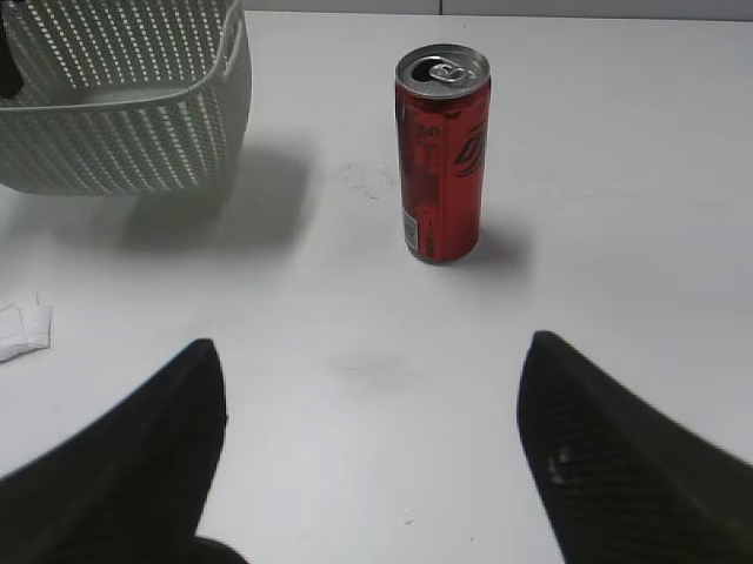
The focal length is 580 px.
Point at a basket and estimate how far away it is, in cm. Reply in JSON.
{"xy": [87, 55], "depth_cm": 48.2}
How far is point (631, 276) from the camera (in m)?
0.382
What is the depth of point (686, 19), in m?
0.589
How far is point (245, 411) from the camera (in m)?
0.343
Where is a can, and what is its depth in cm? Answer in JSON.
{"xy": [442, 81], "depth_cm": 30.7}
